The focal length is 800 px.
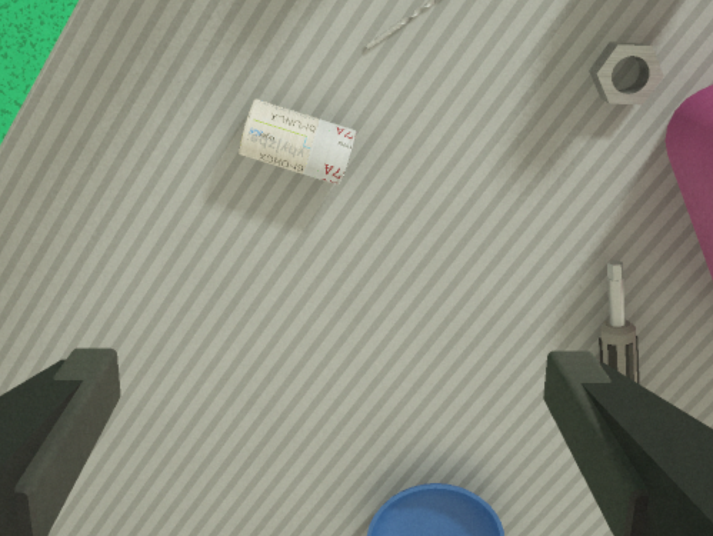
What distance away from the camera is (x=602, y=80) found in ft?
1.466

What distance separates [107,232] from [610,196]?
1.020ft

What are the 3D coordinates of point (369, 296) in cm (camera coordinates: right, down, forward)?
(0.8, 1.8, 51.1)

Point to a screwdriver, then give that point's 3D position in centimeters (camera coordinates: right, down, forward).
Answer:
(619, 329), at (16.1, 3.8, 49.7)

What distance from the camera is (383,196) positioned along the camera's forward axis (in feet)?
1.602

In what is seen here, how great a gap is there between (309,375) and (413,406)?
2.88 inches

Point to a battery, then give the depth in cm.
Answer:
[296, 142], 44.4 cm

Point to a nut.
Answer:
(639, 86)

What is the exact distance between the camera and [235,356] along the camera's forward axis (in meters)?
0.527

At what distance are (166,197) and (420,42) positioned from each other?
18.0cm

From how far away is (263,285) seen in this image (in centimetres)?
50.9

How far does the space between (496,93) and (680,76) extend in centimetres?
10.5

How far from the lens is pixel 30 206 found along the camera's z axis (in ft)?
1.615

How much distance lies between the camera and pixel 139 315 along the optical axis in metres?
0.517

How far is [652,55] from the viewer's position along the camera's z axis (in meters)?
0.442

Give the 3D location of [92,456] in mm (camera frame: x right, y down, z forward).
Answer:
(-185, 132, 555)

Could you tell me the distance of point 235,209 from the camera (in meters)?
0.492
